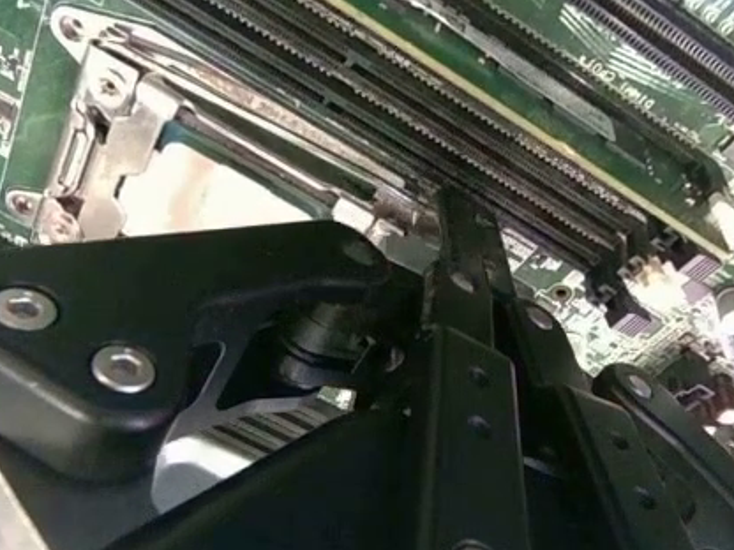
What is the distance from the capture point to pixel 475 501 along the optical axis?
70 mm

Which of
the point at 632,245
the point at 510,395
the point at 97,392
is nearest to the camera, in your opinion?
the point at 97,392

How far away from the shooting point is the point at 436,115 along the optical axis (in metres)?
0.148

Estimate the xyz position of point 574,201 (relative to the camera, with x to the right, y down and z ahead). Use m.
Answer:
(0.046, -0.016, 0.152)

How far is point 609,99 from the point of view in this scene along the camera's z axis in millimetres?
138

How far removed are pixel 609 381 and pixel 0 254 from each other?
0.298ft

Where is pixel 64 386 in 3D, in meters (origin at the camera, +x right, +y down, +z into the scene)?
(-0.028, 0.011, 0.067)

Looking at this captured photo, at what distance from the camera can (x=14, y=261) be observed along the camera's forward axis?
78mm

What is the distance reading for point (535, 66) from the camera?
133mm

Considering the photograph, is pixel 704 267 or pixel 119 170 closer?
pixel 704 267

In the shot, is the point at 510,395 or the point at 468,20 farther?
the point at 468,20

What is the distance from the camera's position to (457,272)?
4.79 inches

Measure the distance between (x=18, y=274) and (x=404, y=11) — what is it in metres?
0.078

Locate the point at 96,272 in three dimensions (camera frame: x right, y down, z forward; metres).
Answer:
(-0.031, 0.000, 0.082)

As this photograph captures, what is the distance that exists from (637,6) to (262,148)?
0.272 ft

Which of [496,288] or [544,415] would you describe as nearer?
[544,415]

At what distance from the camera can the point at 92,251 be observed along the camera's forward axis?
0.085m

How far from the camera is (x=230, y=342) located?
9.4cm

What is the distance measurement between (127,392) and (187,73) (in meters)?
0.100

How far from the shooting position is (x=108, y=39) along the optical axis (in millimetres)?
150

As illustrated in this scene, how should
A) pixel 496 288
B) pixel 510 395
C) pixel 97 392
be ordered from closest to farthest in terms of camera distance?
pixel 97 392 < pixel 510 395 < pixel 496 288

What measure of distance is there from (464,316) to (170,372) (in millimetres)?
50

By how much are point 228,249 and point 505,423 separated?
0.143ft
